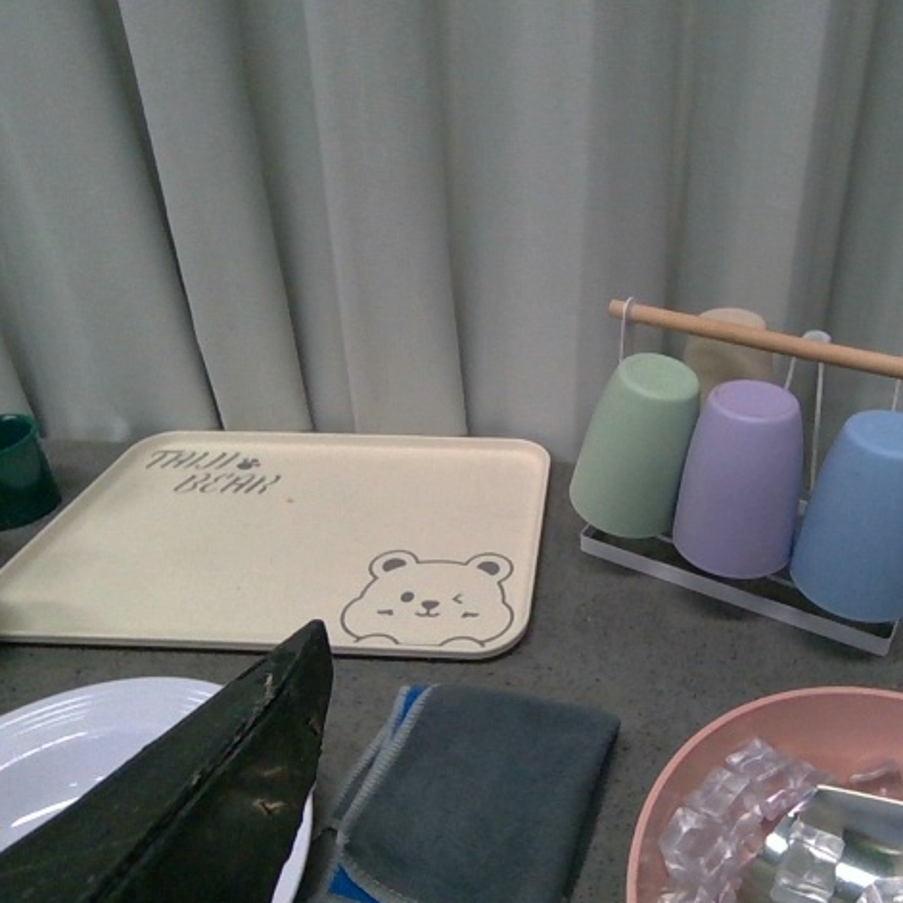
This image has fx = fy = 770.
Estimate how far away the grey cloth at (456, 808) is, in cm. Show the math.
True span ≈ 12.5 cm
Edges: (348, 787), (586, 834)
Span in the image = √((586 - 348)² + (834 - 787)²) = 243 px
Distance from the camera = focal length × true span / span in the image = 770 × 12.5 / 243 = 39.6 cm
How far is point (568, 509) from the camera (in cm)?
63.8
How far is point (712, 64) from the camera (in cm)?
55.2
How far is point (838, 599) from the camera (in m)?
0.439
